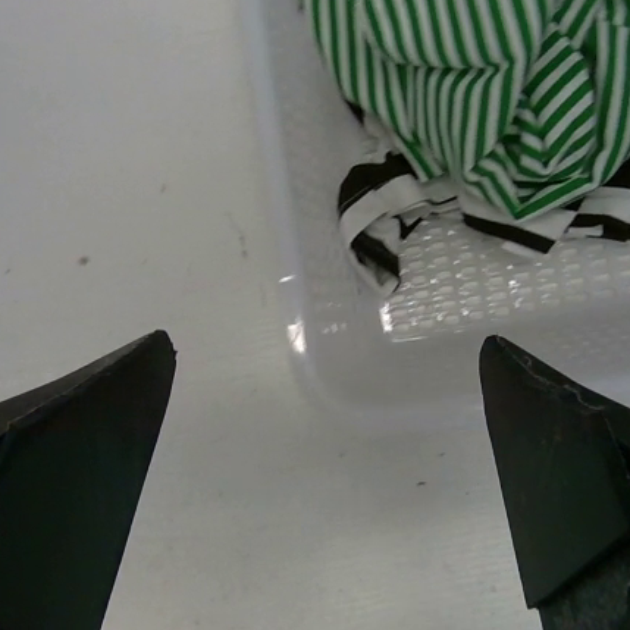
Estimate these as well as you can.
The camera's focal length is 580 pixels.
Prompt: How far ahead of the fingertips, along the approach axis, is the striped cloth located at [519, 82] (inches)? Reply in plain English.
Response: 6.0 in more.

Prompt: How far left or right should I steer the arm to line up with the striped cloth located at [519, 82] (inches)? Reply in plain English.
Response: About 3.2 in to the right, I think.

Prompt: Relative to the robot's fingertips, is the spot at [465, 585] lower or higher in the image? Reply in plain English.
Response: In the image, the spot at [465, 585] appears lower than the robot's fingertips.

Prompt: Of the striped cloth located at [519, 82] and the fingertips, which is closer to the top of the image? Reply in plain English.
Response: The striped cloth located at [519, 82] is nearer the top of the image than the fingertips.

